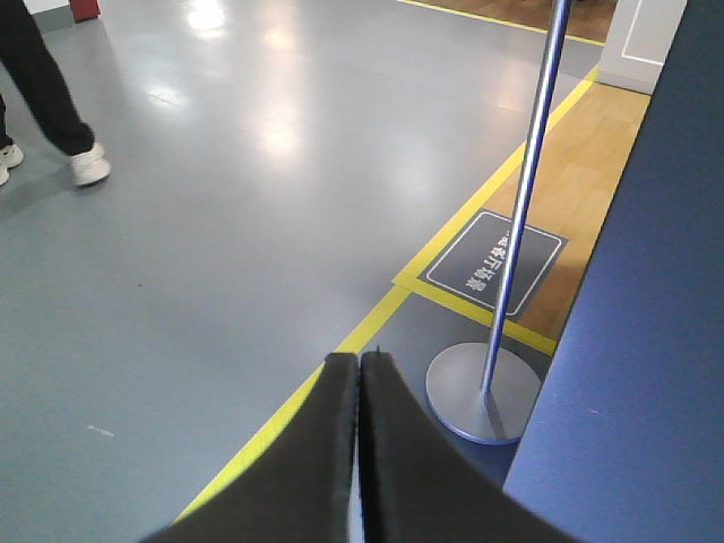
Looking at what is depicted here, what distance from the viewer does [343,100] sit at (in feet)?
8.549

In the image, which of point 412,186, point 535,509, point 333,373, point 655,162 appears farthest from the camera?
point 412,186

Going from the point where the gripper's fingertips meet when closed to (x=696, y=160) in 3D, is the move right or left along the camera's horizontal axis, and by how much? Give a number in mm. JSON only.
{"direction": "right", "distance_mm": 269}

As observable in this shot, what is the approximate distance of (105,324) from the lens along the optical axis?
1491mm

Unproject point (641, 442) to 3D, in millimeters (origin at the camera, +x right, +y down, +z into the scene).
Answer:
(316, 216, 640)

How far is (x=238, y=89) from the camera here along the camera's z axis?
8.786 feet

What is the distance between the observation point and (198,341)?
57.01 inches

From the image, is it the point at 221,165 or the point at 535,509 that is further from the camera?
the point at 221,165

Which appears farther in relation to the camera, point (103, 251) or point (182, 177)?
point (182, 177)

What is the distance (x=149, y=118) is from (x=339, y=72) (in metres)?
0.969

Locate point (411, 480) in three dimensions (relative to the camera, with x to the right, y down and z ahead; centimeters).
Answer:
(0.6, 2.9, 7.2)

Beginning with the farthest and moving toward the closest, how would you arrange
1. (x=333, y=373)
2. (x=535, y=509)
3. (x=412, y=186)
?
1. (x=412, y=186)
2. (x=535, y=509)
3. (x=333, y=373)

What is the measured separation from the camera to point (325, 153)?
87.56 inches

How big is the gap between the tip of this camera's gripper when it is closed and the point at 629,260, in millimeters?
484

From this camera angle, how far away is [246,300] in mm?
1569

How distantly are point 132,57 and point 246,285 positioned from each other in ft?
6.466

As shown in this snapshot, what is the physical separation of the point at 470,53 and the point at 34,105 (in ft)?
7.154

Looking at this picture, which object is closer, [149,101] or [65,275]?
[65,275]

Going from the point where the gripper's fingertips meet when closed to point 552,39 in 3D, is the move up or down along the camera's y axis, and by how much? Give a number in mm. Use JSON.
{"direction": "up", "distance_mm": 324}

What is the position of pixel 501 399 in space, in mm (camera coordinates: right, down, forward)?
(316, 335, 1280)

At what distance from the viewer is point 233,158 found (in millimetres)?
2175

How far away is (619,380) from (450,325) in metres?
0.886

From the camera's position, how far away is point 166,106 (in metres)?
2.526

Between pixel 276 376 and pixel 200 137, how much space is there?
1307 mm

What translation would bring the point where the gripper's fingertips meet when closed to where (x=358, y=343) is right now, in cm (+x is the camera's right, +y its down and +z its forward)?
(-1.4, 20.4, 132.7)

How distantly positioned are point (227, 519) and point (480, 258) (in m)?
1.695

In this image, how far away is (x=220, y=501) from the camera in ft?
0.211
